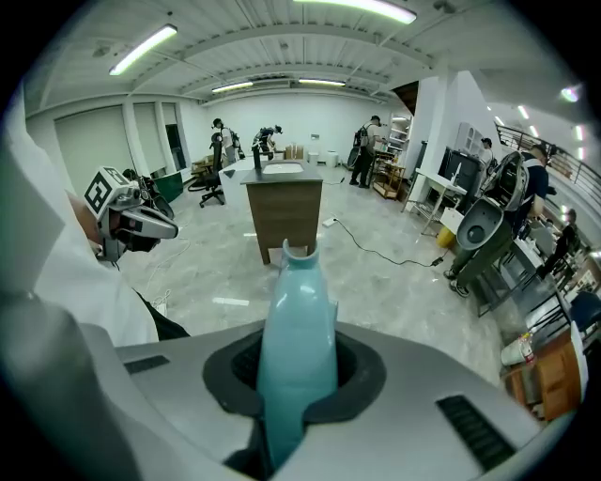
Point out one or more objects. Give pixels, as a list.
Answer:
- teal grip [295, 319]

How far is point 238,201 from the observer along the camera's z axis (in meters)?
2.114

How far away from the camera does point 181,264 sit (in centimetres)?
123.9

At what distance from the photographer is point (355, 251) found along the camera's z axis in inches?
55.91

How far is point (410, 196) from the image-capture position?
205.0cm

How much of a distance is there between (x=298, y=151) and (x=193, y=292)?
4.645 meters

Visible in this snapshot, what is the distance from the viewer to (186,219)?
6.255 ft

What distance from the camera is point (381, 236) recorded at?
1628 mm

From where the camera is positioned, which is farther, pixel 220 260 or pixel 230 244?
pixel 230 244

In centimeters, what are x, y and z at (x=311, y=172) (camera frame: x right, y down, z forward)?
(7.5, -51.3, 91.6)

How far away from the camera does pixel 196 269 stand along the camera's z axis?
121.0 cm

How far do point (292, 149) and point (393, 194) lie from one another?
3.256 meters

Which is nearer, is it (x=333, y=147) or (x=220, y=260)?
(x=220, y=260)

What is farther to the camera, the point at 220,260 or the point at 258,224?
the point at 220,260

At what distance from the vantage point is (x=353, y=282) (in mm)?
1142

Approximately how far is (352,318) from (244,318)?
2.500 ft

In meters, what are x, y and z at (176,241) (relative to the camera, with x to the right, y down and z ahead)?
(-1.613, -0.061, 1.502)

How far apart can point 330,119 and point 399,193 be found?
3.496 m
